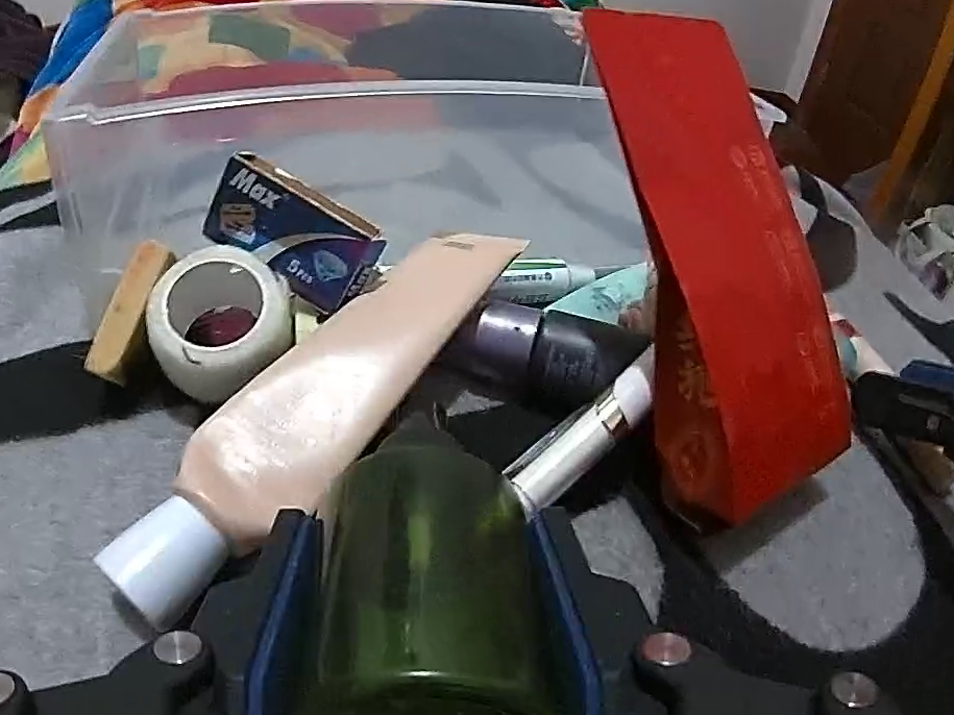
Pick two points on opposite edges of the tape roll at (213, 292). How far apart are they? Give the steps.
Real size ~ 3.8 cm
Opposite edges: (159, 365), (272, 273)
Size in pixels = sqrt((272 - 159)**2 + (365 - 273)**2) = 146 px
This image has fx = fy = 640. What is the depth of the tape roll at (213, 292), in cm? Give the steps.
Distance = focal length * real size / size in pixels = 640 * 3.8 / 146 = 16.7 cm
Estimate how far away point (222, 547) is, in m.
0.12
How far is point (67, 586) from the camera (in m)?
0.12
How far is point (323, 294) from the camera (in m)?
0.17
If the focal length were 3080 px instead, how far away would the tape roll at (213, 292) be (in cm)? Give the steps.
Distance = focal length * real size / size in pixels = 3080 * 3.8 / 146 = 80.2 cm
